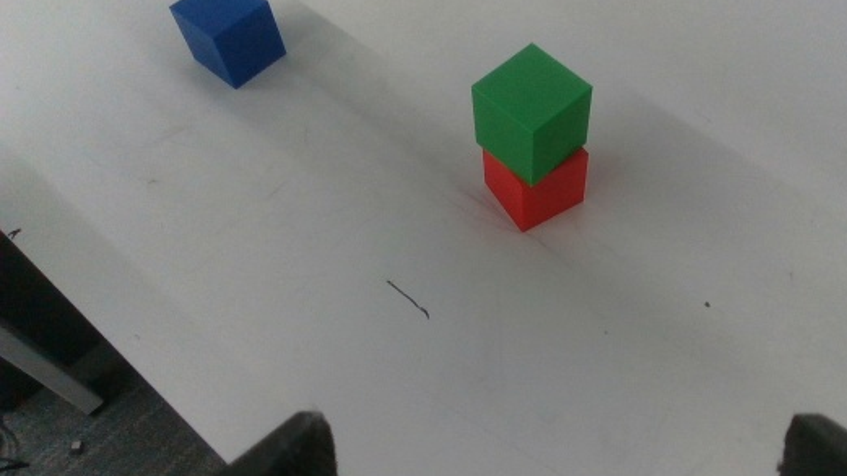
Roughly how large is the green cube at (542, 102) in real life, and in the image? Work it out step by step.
True span ≈ 6.9 cm
Opposite edges: (487, 148), (576, 75)
Apparent span = √((576 - 487)² + (148 - 75)²) = 115 px
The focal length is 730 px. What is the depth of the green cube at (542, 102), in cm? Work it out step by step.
Distance = focal length · true span / apparent span = 730 · 6.9 / 115 = 43.8 cm
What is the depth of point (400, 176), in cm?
50.4
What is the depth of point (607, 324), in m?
0.447
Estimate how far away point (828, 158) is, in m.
0.516
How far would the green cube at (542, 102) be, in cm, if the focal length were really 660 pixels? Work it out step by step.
Distance = focal length · true span / apparent span = 660 · 6.9 / 115 = 39.6 cm
